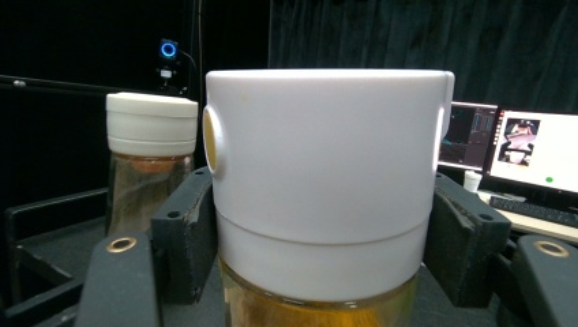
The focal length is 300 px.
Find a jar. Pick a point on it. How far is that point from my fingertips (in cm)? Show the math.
Where the fingertips would meet: at (312, 180), depth ≈ 11.2 cm
Jar: at (327, 191), depth ≈ 6.1 cm
Ahead = object depth − fingertip depth = 6.1 − 11.2 = -5.1 cm
Right of the fingertips ≈ -0.1 cm
Down from the fingertips ≈ -0.1 cm
Straight-line distance = √(ahead² + right² + down²) = √((-5.1)² + (-0.1)² + (-0.1)²) = 5.1 cm
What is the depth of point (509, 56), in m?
2.30
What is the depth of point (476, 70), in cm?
241.3
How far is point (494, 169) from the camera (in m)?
1.67
